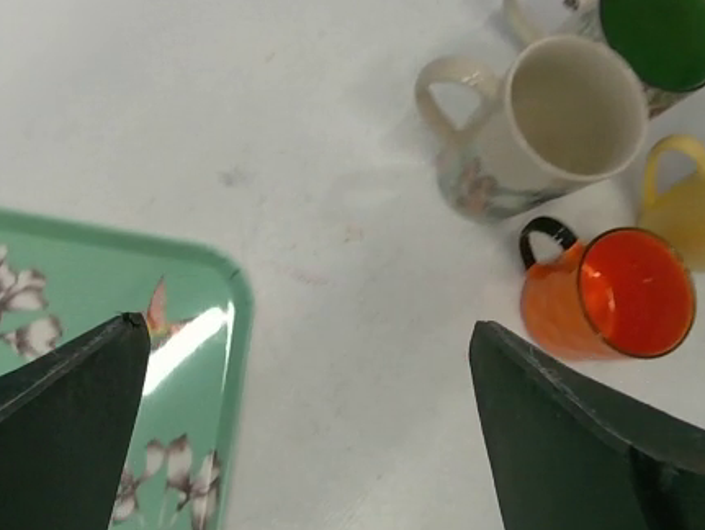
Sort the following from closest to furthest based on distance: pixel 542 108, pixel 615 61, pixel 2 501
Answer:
1. pixel 2 501
2. pixel 615 61
3. pixel 542 108

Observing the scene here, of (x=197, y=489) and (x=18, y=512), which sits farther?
(x=197, y=489)

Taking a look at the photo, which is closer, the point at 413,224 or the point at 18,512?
the point at 18,512

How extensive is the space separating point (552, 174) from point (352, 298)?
0.168m

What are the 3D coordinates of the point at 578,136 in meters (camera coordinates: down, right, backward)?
(-0.087, 0.152, -0.438)

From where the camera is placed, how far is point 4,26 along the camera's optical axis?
0.448m

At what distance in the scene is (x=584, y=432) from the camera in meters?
0.084

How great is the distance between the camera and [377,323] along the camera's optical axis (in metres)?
0.471

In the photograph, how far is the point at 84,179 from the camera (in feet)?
1.445

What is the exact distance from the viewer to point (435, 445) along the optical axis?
464mm

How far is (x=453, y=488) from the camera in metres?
0.461

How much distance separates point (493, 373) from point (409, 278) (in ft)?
1.163

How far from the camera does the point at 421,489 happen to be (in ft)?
1.495

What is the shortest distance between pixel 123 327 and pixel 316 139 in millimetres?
369

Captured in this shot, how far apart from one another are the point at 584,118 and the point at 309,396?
26.4cm

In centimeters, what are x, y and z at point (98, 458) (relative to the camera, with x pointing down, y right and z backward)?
(3.7, -4.8, -12.0)

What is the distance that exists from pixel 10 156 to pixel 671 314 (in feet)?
1.534

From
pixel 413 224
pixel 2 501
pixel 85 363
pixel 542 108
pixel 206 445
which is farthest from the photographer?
pixel 413 224

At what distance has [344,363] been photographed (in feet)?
1.509

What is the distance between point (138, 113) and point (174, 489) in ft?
0.862

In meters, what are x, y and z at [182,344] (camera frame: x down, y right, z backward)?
(0.054, -0.115, -0.432)

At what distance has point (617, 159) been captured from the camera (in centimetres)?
39.0
